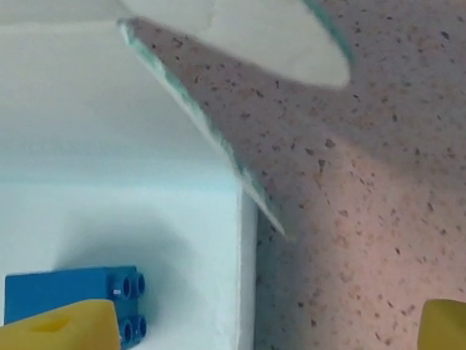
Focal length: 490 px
[request] I want a half-size crop that excludes the part of the paper box at (29, 140). Which half do I discard, right or left?
[reply] left
[request] In a left-right mirrored copy of this photo, which side shows the paper box at (29, 140), left or right?
[reply] right
[request] Which of the gripper's sides, right or left, faces the small dark blue hard-edged cube at (31, 293) from the wrist camera's view?
[reply] left
